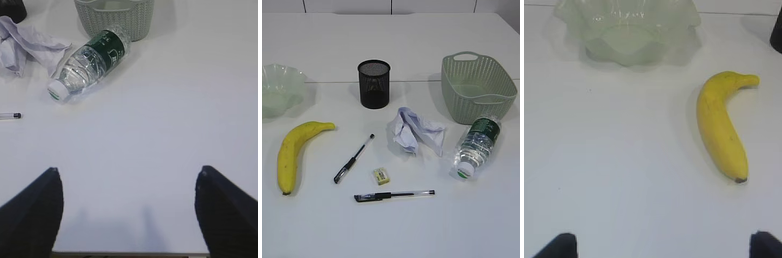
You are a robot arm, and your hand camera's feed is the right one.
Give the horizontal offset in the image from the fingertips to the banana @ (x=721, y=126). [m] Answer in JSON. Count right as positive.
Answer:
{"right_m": 0.075}
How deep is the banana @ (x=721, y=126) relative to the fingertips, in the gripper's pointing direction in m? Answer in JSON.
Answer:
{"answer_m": 0.325}
